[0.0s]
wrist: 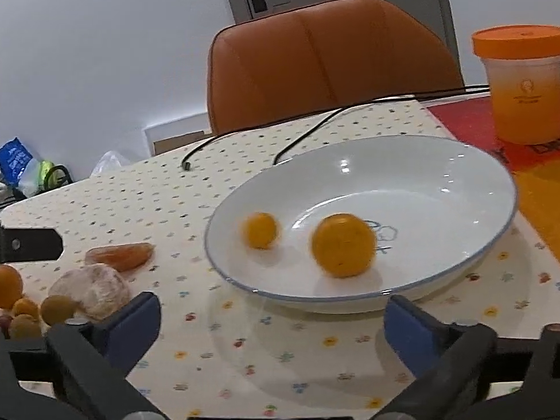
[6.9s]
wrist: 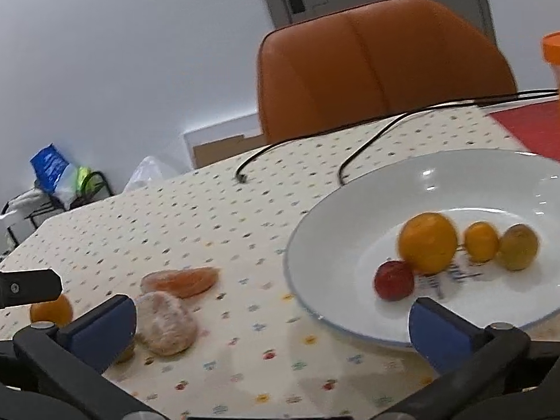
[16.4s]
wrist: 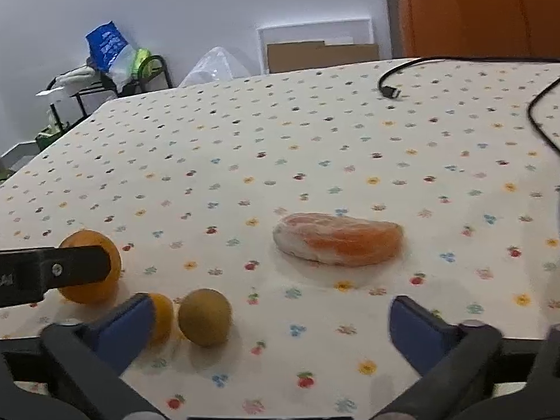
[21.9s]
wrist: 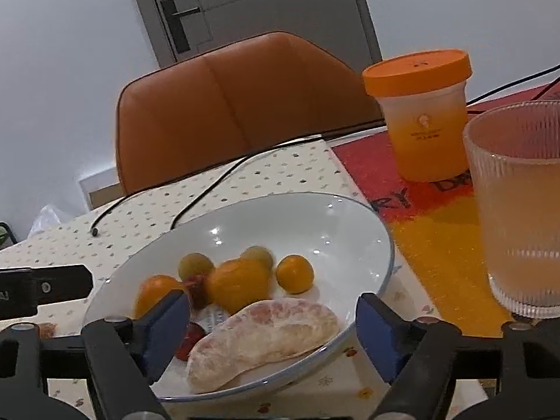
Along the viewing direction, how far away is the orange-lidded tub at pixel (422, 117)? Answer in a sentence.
The camera is 352 mm from the orange-lidded tub at pixel (422, 117).
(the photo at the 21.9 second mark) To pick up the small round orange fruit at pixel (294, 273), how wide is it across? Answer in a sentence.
I'd estimate 26 mm.
